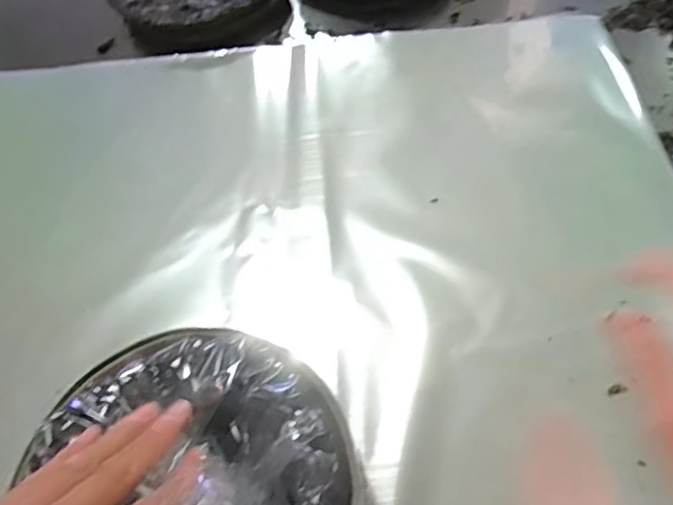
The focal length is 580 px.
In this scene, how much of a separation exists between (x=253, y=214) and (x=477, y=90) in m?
0.267

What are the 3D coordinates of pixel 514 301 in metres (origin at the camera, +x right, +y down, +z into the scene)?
(0.144, 0.039, 0.463)

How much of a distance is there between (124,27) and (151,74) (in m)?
0.114

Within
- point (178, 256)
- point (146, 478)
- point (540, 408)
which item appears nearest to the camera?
point (146, 478)

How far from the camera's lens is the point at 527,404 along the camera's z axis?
1.387ft

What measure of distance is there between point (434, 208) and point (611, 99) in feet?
0.761

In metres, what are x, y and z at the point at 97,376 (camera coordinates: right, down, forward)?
(-0.142, 0.073, 0.363)

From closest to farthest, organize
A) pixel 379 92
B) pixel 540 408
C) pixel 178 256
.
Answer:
pixel 540 408 < pixel 178 256 < pixel 379 92

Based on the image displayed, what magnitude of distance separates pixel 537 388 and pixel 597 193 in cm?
20.1

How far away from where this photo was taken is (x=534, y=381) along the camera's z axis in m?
0.429

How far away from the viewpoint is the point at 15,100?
2.068 ft

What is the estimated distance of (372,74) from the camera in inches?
24.42

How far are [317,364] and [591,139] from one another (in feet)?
1.117

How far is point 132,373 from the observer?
1.180 ft

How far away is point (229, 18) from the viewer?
663mm

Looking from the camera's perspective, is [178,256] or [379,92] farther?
[379,92]

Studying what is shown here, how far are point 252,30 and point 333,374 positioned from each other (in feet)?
1.402

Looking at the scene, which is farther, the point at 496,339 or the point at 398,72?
the point at 398,72

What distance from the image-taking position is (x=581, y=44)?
2.020 ft

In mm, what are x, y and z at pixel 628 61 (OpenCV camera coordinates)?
(315, -205, 595)

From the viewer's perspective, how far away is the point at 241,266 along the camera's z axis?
51.4 cm

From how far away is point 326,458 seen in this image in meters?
0.319
